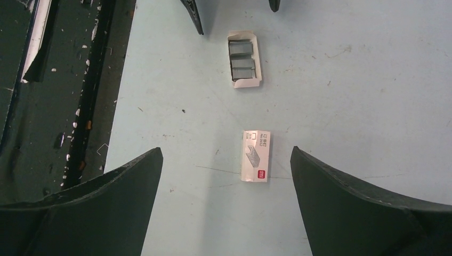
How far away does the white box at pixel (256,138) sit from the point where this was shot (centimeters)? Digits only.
24.2
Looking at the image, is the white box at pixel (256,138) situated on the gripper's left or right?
right
